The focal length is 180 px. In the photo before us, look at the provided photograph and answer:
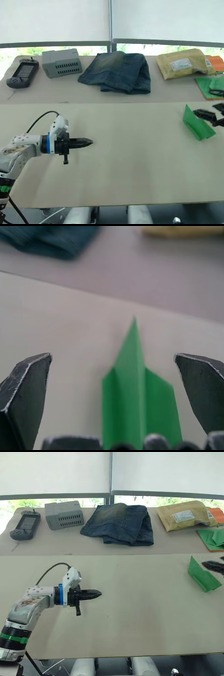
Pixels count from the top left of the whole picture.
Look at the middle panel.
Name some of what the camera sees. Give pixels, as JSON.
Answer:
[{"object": "wedge", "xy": [137, 389]}]

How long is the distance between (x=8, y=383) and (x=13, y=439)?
0.062ft

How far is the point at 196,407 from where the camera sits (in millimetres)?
85

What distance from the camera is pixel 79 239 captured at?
0.308 meters

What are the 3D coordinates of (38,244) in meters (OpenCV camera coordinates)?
(-0.126, -0.161, 0.305)

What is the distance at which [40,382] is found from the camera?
82 millimetres

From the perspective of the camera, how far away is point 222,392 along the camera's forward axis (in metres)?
0.069

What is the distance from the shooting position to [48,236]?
0.306 meters

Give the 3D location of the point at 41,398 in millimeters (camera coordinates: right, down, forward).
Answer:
(-32, 27, 80)

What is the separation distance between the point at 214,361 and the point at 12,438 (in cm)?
8.3

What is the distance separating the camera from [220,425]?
6.9cm

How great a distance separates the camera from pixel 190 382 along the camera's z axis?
0.295ft

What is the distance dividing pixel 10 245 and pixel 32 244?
0.157ft

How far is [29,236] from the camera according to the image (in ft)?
0.982

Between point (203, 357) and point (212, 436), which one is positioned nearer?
point (212, 436)

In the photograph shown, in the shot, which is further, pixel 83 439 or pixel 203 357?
pixel 203 357

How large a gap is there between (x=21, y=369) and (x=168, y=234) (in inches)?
14.09
